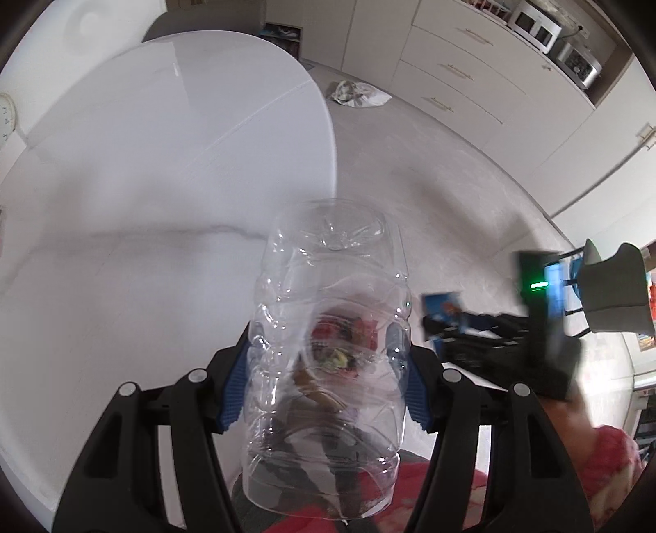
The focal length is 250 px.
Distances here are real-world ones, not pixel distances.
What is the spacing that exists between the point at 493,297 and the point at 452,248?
345 mm

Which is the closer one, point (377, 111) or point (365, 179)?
point (365, 179)

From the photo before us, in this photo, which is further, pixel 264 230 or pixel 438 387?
pixel 264 230

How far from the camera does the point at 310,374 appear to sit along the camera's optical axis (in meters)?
0.09

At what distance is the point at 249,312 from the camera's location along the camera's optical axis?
0.21 meters

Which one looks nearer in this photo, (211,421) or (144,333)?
(211,421)

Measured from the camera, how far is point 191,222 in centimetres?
23.1

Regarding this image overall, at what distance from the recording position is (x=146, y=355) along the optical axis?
0.603ft

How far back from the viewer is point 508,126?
1102 mm

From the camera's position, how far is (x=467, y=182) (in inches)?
51.56

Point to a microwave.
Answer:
(533, 24)

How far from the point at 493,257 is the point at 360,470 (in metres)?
1.44

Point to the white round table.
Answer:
(163, 163)

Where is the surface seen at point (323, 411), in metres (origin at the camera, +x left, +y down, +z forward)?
(0.000, 0.050, 0.078)

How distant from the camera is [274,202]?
0.817 ft

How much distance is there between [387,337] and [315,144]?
258 millimetres

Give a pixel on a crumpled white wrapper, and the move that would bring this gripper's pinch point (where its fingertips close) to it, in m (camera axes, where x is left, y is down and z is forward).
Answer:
[356,94], offset (-0.217, -1.153, 1.228)

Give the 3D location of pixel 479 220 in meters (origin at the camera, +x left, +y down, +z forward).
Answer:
(-0.891, -0.266, 1.226)

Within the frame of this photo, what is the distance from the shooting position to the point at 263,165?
0.26m

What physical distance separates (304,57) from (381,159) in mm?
1235
